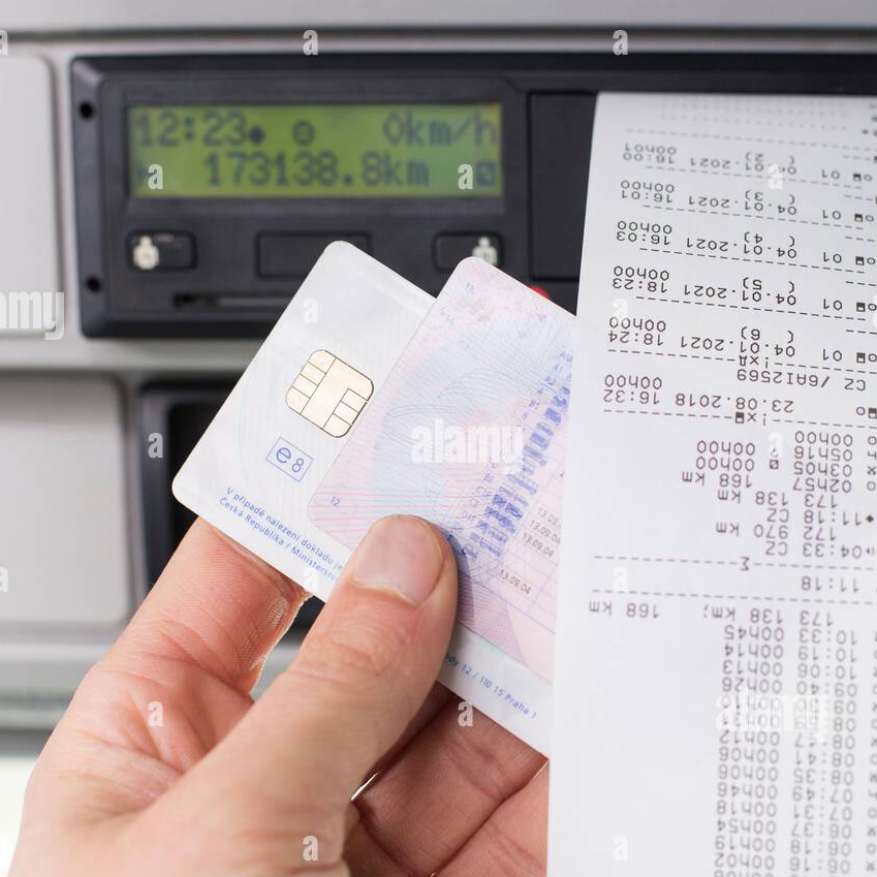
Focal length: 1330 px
[request] distance the green display screen at x=315, y=149 and the printed paper receipt at x=735, y=502
[reply] 10.9 cm
[request] distance the spot at pixel x=349, y=287 and the smart card chip at x=329, y=394
[reply] 2.1 cm
[request] distance the spot at pixel x=255, y=439 and the spot at pixel x=455, y=120
[reply] 7.3 cm
[request] I'd like the distance from the camera to the green display screen at x=315, y=149.
[reply] 26.1 cm
[request] depth from camera for the printed paper receipt at x=735, y=502
[reply] 21.8 cm
[request] what depth is the smart card chip at x=329, y=394 at
[reply] 24.8 cm
